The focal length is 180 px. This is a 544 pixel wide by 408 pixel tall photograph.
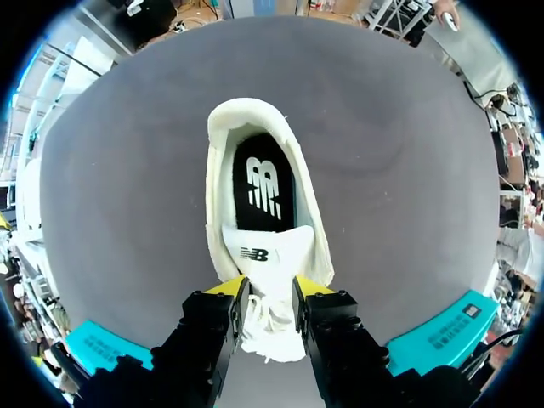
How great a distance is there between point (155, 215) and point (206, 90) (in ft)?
0.609

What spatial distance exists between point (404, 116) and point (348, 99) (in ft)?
0.342

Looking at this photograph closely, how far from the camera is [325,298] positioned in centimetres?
7.8

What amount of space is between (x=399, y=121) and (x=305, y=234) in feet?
0.816

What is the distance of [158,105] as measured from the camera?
199mm

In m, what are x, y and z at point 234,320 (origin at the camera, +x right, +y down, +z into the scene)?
(-0.018, 0.054, 0.074)

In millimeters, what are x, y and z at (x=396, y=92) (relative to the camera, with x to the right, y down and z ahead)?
(209, -193, 196)

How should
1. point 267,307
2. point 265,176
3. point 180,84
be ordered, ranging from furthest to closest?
point 180,84 > point 265,176 > point 267,307

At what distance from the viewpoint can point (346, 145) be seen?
0.667 feet

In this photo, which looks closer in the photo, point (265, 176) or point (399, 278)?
point (265, 176)

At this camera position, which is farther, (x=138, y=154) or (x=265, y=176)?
(x=138, y=154)

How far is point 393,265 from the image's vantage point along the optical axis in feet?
0.698

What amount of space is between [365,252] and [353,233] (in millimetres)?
35

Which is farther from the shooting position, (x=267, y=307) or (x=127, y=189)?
(x=127, y=189)

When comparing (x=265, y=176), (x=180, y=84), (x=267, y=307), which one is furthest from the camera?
(x=180, y=84)

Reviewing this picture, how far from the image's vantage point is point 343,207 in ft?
0.682

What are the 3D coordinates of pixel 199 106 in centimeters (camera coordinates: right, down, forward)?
(-9.6, -13.6, 20.0)

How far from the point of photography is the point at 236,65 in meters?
0.196

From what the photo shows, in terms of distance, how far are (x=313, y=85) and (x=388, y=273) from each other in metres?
0.288

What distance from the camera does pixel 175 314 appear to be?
0.220m

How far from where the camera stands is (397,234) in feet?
0.688

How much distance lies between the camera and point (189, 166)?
20.5 cm

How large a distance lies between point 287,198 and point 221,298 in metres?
0.109
